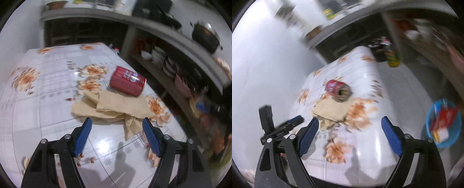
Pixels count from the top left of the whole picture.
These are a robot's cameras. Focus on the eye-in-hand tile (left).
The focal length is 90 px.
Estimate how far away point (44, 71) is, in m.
0.23
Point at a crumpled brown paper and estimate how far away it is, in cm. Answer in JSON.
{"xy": [116, 107], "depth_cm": 18.3}
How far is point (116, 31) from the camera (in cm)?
110.2
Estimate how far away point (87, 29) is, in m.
0.90
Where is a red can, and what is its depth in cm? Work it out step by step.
Pixel: (127, 81)
Endpoints: (111, 75), (143, 88)
Size in pixels = sqrt((143 - 111)^2 + (88 - 75)^2) = 35 px
Actual size: about 8.8 cm
Distance from the camera = focal length * actual size / size in pixels = 90 * 8.8 / 35 = 22.6 cm
